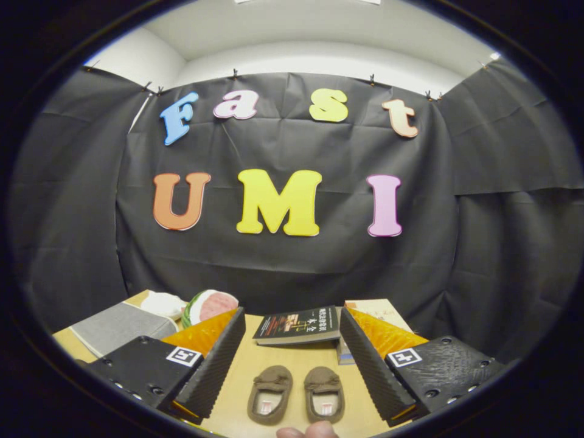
Q: distance from the point at (x=345, y=236) to the point at (x=260, y=362), in centimeters? Roughly is fine. Say it as you would aloud.
A: sixty-four centimetres
Q: distance from the point at (x=287, y=247) to the point at (x=266, y=129), in centimeters? Roughly is fine. Say it as you would aloud.
A: sixty-three centimetres
Q: distance from the point at (x=266, y=292) to the point at (x=202, y=253), in centimeters? Roughly is fine. Say it as you would aloud.
A: thirty-five centimetres
